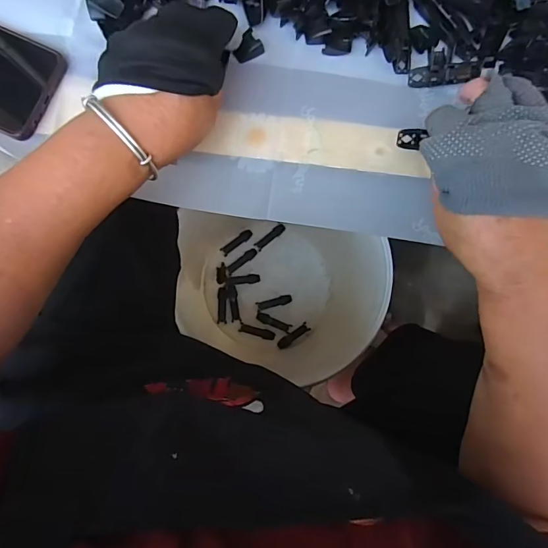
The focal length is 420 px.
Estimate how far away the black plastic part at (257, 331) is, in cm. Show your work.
Opposite edges: (240, 326), (275, 337)
Physical span ≈ 7.0 cm
Span in pixels = √((275 - 240)² + (337 - 326)²) = 37 px
Depth = focal length × physical span / span in pixels = 420 × 7.0 / 37 = 79.5 cm
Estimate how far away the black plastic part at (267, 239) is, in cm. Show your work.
Opposite edges: (256, 248), (284, 225)
Physical span ≈ 7.3 cm
Span in pixels = √((284 - 256)² + (248 - 225)²) = 36 px
Depth = focal length × physical span / span in pixels = 420 × 7.3 / 36 = 85.2 cm
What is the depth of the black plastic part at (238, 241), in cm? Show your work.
Opposite edges: (222, 253), (251, 231)
Physical span ≈ 7.2 cm
Span in pixels = √((251 - 222)² + (253 - 231)²) = 36 px
Depth = focal length × physical span / span in pixels = 420 × 7.2 / 36 = 84.0 cm
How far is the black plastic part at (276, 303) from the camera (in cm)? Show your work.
Opposite edges: (257, 307), (292, 297)
Physical span ≈ 7.0 cm
Span in pixels = √((292 - 257)² + (307 - 297)²) = 36 px
Depth = focal length × physical span / span in pixels = 420 × 7.0 / 36 = 81.7 cm
